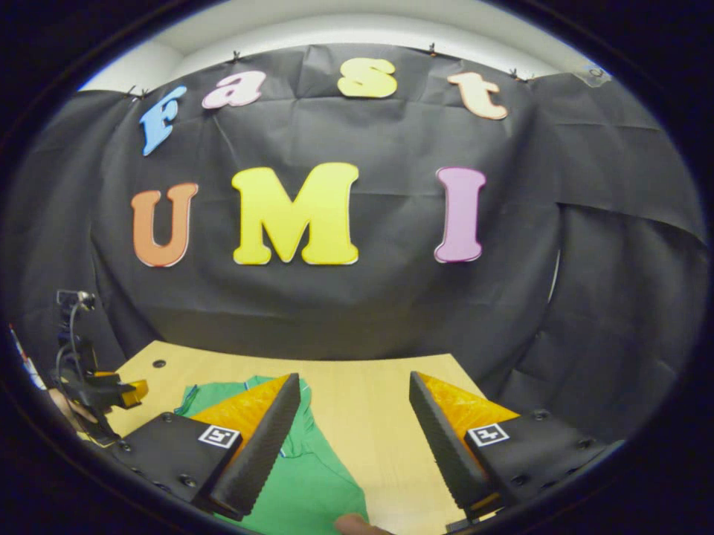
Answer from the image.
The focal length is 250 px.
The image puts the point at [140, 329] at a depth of 62.1 centimetres.
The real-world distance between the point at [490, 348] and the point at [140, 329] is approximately 128.6 centimetres.
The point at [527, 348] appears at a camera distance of 71.0 centimetres.
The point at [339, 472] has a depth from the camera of 25.8 centimetres.
